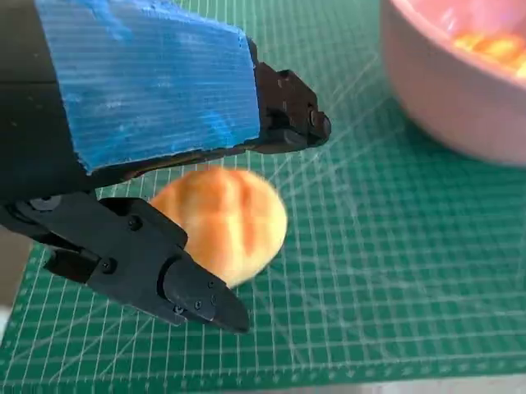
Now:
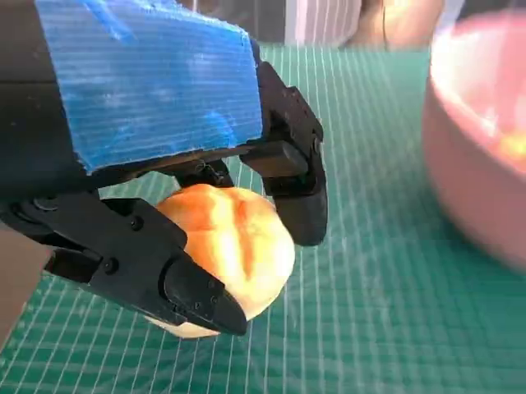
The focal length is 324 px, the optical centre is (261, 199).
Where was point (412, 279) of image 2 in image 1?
[379, 181]
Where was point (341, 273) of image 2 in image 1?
[314, 182]
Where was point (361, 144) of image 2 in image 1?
[328, 63]
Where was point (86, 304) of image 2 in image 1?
hidden
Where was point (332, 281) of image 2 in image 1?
[306, 190]
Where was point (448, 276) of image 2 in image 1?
[411, 175]
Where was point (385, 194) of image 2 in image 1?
[352, 108]
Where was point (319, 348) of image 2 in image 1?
[297, 247]
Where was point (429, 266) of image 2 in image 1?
[394, 168]
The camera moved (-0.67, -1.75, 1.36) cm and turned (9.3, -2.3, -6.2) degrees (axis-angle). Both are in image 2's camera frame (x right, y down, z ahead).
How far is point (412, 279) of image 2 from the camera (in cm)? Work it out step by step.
Same point in image 1: (379, 181)
Lens distortion: small
Without the rotation = (379, 181) rotated by (-9.3, 2.3, 6.2) degrees = (393, 248)
Shift in y = 248 - 279 = -31 px
Pixels from centre = 248 - 199 = 49 px
Depth = (focal length * move down - pixels from centre * move ahead) / shift = (324 * (-1.75) - 49 * 1.36) / (-31) = (-567 - 66.64) / (-31) = -633.64 / (-31) = 20.4 cm
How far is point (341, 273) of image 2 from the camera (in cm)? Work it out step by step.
Same point in image 1: (314, 182)
Lens distortion: small
Without the rotation = (314, 182) rotated by (-9.3, 2.3, 6.2) degrees = (327, 241)
Shift in y = 241 - 273 = -32 px
Pixels from centre = 241 - 199 = 42 px
Depth = (focal length * move down - pixels from centre * move ahead) / shift = (324 * (-1.75) - 42 * 1.36) / (-32) = (-567 - 57.12) / (-32) = -624.12 / (-32) = 19.5 cm
